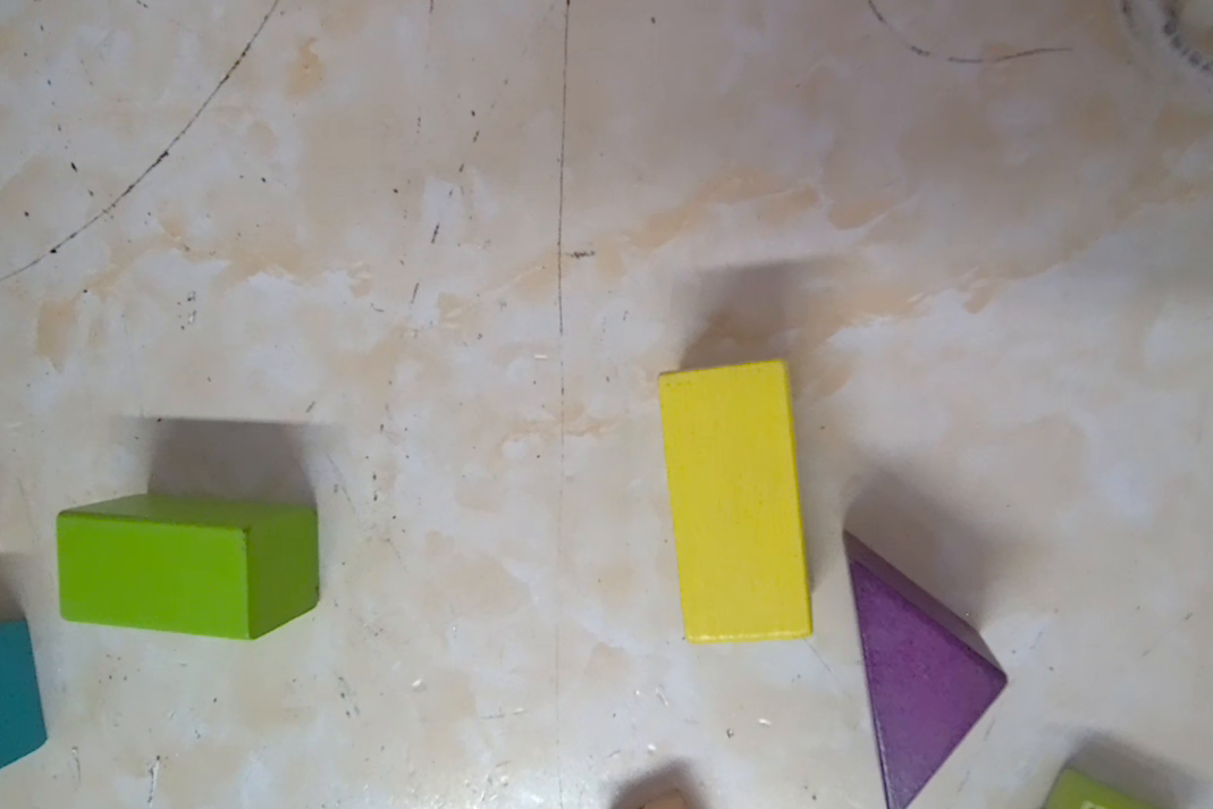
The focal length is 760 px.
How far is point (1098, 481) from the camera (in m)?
0.186
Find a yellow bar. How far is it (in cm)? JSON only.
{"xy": [729, 410], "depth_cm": 17.2}
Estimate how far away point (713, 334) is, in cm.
20.1
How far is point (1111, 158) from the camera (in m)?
0.179
